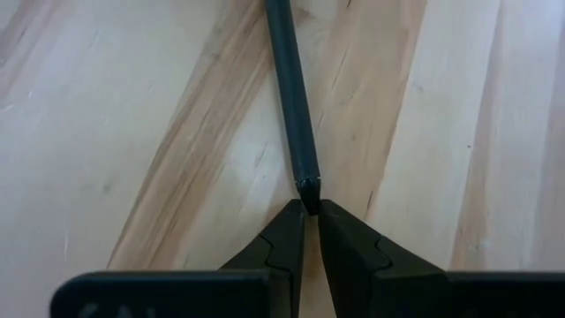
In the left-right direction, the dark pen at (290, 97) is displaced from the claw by 0.8 centimetres to the left.
